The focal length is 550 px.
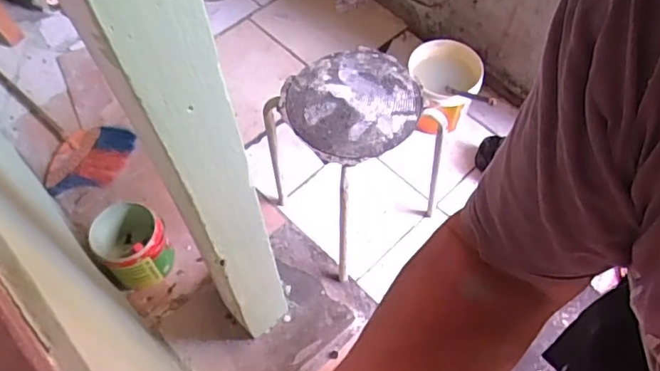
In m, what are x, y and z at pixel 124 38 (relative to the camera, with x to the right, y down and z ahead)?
(-0.180, -0.129, 0.487)

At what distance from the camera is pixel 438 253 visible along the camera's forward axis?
1.225 ft

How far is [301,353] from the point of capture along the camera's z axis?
49.78 inches

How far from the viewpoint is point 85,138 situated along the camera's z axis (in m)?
1.617

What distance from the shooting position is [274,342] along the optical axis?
1.265 m

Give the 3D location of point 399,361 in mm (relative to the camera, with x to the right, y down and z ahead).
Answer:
(41, 105, 330)

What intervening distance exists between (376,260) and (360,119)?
48.3cm

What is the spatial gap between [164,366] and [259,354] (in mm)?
204

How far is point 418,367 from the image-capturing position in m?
0.332

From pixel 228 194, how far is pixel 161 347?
1.958ft

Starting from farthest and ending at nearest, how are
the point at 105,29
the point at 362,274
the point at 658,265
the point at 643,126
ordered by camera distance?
the point at 362,274
the point at 105,29
the point at 658,265
the point at 643,126

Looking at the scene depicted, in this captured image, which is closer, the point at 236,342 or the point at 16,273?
the point at 16,273

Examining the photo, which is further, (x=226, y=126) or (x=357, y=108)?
(x=357, y=108)

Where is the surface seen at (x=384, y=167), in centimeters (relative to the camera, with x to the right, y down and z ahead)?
(15.0, -4.9, 152.8)

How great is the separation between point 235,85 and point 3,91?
741mm

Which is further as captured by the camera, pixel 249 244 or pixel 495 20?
pixel 495 20

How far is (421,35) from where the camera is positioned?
1900 mm

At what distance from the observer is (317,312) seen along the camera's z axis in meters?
1.305

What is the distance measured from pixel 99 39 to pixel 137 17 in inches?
1.81

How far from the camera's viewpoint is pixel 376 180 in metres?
1.527

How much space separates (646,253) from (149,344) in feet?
3.701

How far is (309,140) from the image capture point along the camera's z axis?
104.4 centimetres

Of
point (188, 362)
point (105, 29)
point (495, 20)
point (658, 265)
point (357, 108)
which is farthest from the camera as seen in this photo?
point (495, 20)
